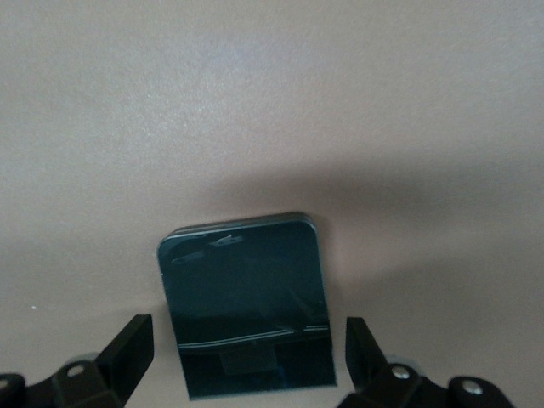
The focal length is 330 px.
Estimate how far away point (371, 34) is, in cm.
14.2
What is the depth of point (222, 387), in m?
0.157
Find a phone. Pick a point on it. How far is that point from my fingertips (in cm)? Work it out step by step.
Where the fingertips would meet: pixel (252, 325), depth ≈ 16.4 cm
Phone: pixel (244, 289), depth ≈ 15.2 cm
Forward = object depth - fingertip depth = 15.2 - 16.4 = -1.2 cm
Right of the fingertips ≈ -0.3 cm
Down from the fingertips ≈ -2.1 cm
Distance = √(forward² + right² + down²) = √((-1.2)² + (-0.3)² + (-2.1)²) = 2.4 cm
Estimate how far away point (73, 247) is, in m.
0.165
